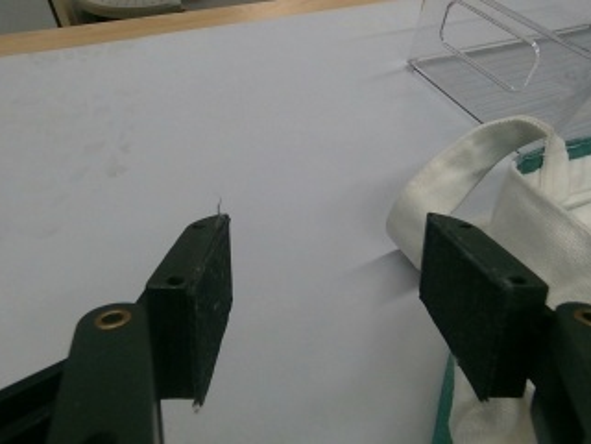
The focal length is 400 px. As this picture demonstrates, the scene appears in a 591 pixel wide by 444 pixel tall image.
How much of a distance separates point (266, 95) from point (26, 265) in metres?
0.202

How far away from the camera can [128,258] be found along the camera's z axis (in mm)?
206

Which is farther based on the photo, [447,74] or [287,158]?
[447,74]

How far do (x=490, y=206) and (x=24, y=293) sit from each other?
0.853 feet

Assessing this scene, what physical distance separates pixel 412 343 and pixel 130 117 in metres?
0.239

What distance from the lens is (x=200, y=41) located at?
368 mm

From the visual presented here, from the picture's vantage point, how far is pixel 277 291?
0.198 meters

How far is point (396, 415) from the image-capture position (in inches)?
6.39

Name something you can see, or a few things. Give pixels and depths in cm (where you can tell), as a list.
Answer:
- bag handle (484,158): 18.1 cm
- clear plastic tray (540,63)

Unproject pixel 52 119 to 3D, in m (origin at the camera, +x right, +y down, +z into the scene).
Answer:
(-0.173, -0.073, 0.280)

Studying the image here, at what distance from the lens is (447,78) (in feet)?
1.050

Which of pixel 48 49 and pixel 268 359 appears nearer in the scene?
pixel 268 359

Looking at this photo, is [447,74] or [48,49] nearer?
[447,74]

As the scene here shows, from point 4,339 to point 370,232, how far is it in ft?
0.606

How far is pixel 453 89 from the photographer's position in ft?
1.042

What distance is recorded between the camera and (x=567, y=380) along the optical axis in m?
0.061

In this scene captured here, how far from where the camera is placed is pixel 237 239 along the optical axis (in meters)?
0.218

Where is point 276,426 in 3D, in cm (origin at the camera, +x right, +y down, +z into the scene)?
(-0.8, 8.0, 15.7)
